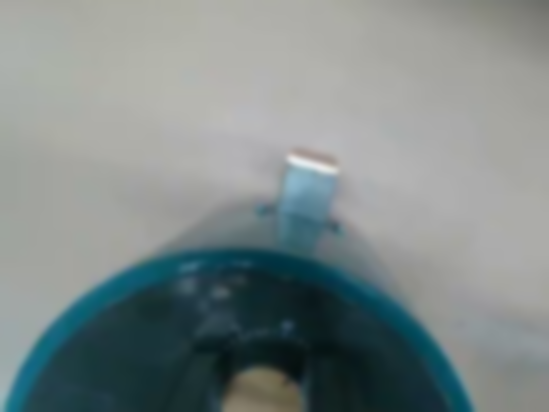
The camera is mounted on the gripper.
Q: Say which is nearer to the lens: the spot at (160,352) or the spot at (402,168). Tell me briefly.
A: Looks like the spot at (160,352).
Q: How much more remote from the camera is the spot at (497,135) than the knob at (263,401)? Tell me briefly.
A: I'd say 261 millimeters.
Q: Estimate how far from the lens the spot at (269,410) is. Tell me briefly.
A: Close to 151 millimeters.
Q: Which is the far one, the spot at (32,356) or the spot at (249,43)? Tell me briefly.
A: The spot at (249,43) sits farther back.
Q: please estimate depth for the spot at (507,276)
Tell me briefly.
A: Somewhere near 417 millimeters.
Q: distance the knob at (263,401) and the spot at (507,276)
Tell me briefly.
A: It's about 355 millimeters.
